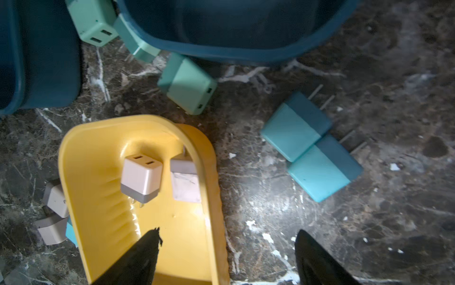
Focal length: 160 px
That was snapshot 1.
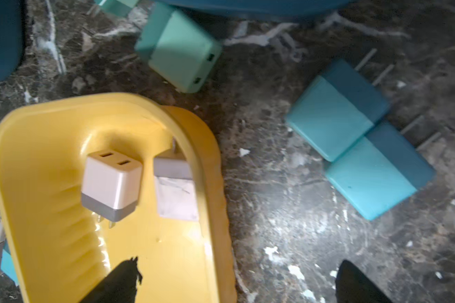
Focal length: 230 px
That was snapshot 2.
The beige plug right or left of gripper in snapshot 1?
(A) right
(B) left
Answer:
B
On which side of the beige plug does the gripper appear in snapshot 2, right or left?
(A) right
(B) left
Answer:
A
